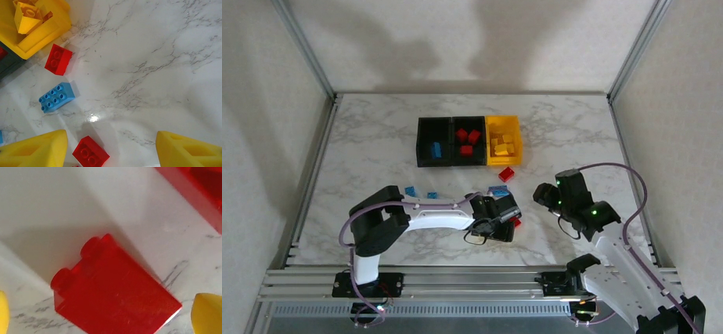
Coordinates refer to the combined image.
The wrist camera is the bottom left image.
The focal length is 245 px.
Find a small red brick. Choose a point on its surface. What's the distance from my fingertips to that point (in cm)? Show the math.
Where the fingertips would meet: pixel (99, 304), depth ~ 9.5 cm
Small red brick: pixel (114, 301), depth ~ 8.7 cm
Forward = object depth - fingertip depth = 8.7 - 9.5 = -0.8 cm
Right of the fingertips ~ 0.5 cm
Down from the fingertips ~ -0.4 cm
Straight-line distance = sqrt(forward**2 + right**2 + down**2) = sqrt((-0.8)**2 + 0.5**2 + (-0.4)**2) = 1.0 cm
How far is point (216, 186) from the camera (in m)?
0.08
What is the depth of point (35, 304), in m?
0.10
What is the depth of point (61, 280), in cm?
8.9
